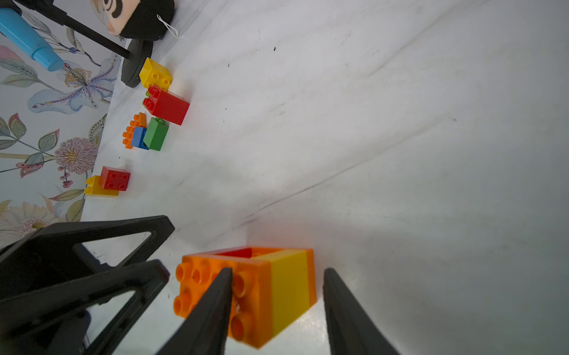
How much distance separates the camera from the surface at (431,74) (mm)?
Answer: That's 113mm.
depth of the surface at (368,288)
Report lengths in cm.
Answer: I'd estimate 11.3cm.
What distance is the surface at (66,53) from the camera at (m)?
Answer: Approximately 0.494m.
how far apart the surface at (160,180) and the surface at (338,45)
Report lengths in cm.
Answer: Around 26.9cm, point to point.
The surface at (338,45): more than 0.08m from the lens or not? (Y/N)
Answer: Y.
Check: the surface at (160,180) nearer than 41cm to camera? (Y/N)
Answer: Y.
